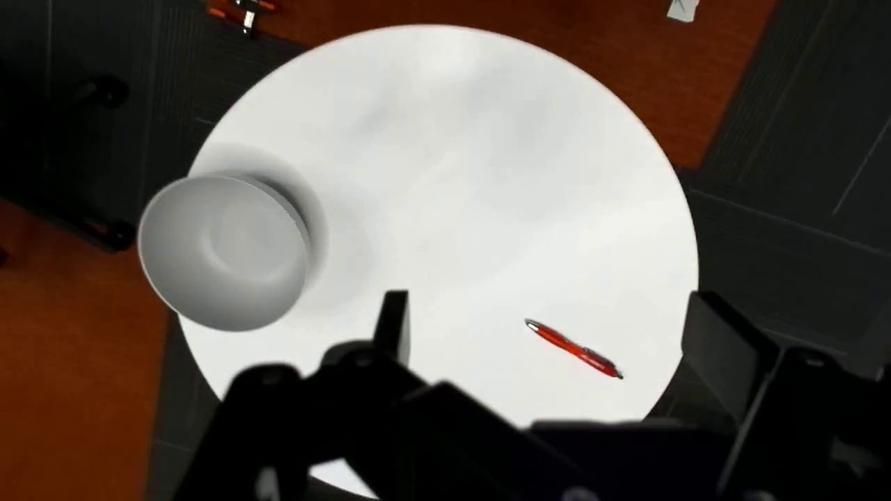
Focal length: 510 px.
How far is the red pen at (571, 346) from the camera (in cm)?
63.8
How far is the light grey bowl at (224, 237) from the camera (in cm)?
53.3
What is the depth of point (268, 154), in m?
0.544
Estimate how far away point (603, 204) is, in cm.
54.5
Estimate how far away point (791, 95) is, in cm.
113.3
